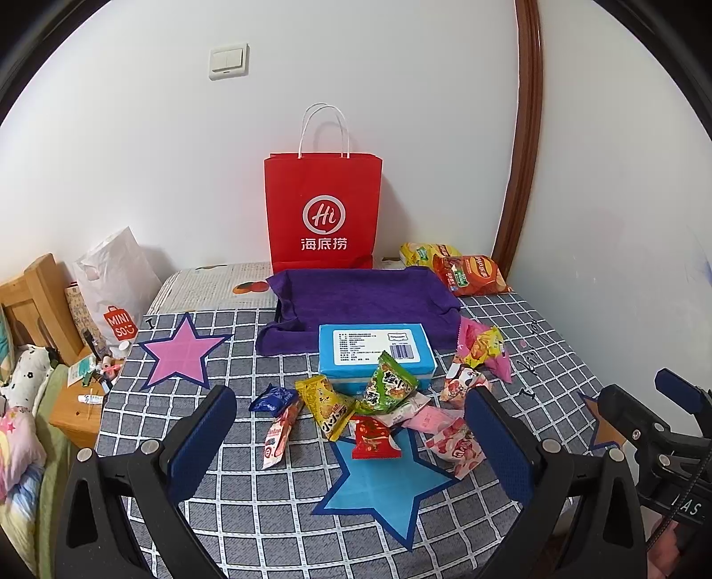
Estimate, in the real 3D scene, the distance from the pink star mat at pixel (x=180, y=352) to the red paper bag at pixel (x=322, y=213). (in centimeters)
37.0 centimeters
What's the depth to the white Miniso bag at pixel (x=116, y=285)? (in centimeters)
44.6 centimeters
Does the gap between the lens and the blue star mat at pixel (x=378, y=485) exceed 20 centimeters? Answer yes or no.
yes
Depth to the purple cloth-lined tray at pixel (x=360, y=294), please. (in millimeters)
563 millimeters
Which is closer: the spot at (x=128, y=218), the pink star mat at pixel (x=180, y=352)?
the pink star mat at pixel (x=180, y=352)
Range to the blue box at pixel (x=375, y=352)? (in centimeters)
35.8 centimeters
